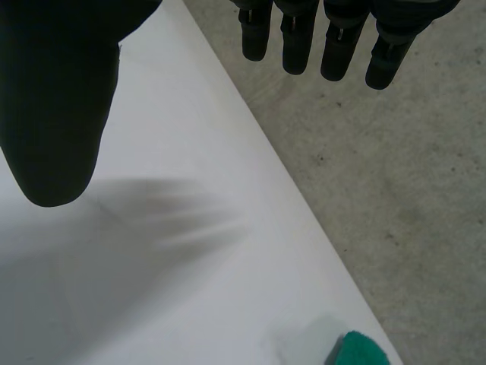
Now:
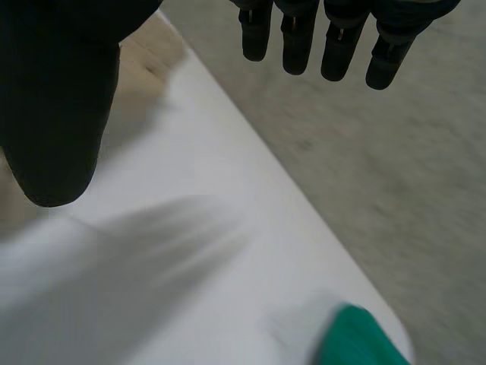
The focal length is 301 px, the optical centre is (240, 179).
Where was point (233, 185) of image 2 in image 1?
[243, 186]
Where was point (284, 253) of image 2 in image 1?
[291, 267]
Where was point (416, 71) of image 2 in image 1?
[443, 96]
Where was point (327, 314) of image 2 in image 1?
[332, 342]
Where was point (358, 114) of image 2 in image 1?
[377, 133]
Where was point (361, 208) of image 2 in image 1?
[370, 233]
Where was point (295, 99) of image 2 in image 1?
[313, 111]
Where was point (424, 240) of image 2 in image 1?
[435, 275]
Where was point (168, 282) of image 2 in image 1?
[165, 275]
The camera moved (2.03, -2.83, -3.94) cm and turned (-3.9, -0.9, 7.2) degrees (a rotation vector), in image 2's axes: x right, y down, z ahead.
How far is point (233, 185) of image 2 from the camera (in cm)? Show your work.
In image 1: (243, 186)
Lens distortion: small
Without the rotation = (243, 186) rotated by (3.9, 0.9, -7.2) degrees = (247, 165)
Parallax in y = 165 - 185 = -20 px
Pixels from centre = 165 - 179 = -14 px
Depth = (focal length · move down - pixels from centre · move ahead) / parallax = (301 · (-2.83) - (-14) · (-3.94)) / (-20) = (-851.83 - 55.16) / (-20) = -906.99 / (-20) = 45.3 cm
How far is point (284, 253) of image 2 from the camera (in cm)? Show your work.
In image 1: (291, 267)
Lens distortion: small
Without the rotation = (291, 267) rotated by (3.9, 0.9, -7.2) degrees = (304, 238)
Parallax in x = 304 - 284 = 20 px
Pixels from centre = 304 - 240 = 64 px
Depth = (focal length · move right - pixels from centre · move ahead) / parallax = (301 · 2.03 - 64 · (-3.94)) / 20 = (611.03 - (-252.16)) / 20 = 863.19 / 20 = 43.2 cm
